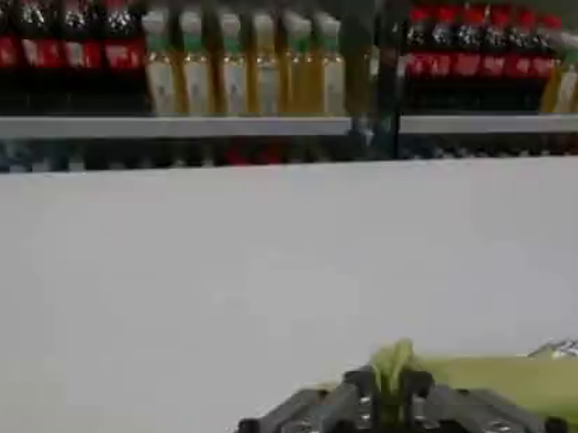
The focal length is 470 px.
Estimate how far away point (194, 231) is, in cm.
42.2
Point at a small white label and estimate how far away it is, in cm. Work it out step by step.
Position in the image: (194, 69)
Opposite edges: (195, 63), (201, 116)
Span in pixels = √((201 - 195)² + (116 - 63)²) = 53 px
Physical span ≈ 10.7 cm
Distance from the camera = focal length × physical span / span in pixels = 470 × 10.7 / 53 = 94.9 cm
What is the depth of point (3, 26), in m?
0.848
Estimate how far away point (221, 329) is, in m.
0.307
